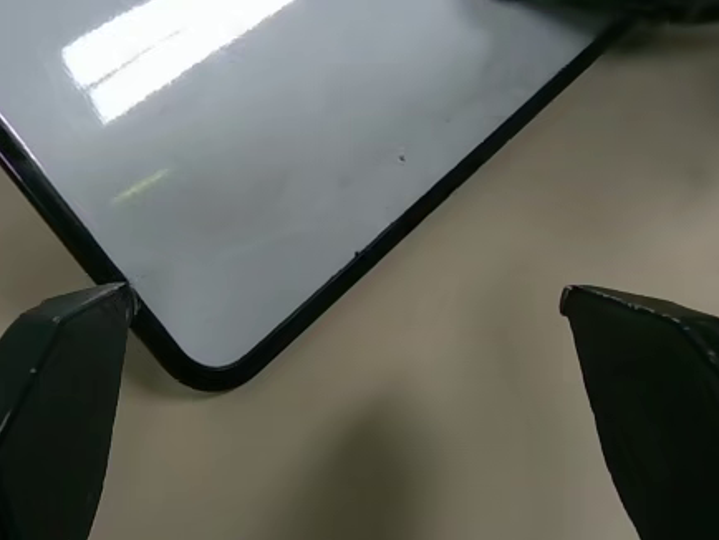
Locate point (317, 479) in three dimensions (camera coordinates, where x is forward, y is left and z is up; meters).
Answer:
(0.135, 0.009, -0.043)

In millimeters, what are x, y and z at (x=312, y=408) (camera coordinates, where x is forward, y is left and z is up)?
(142, 10, -30)

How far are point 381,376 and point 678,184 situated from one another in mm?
100

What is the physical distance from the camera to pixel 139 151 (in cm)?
12.5

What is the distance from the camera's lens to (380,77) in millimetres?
153

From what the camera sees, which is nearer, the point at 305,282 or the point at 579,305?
the point at 579,305

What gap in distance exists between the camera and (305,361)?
0.15m

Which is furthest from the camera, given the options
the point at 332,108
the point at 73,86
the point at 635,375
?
the point at 332,108

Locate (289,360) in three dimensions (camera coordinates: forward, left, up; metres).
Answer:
(0.147, 0.016, -0.020)

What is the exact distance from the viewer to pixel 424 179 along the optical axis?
15.8 cm

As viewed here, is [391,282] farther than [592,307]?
Yes

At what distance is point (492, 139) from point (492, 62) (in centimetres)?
2.1

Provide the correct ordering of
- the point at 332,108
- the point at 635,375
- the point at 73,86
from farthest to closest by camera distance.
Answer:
the point at 332,108
the point at 73,86
the point at 635,375

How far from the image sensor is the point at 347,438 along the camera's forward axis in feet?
0.46

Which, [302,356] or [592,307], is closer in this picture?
[592,307]

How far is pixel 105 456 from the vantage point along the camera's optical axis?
3.45 inches

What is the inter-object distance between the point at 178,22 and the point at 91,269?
0.176 ft

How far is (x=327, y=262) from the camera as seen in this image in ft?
0.47

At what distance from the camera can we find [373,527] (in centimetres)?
13.0

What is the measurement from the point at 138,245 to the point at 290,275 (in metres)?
0.03

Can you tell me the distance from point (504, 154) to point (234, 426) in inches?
3.91

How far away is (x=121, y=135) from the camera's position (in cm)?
12.4

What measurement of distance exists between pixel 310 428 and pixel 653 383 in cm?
7.6
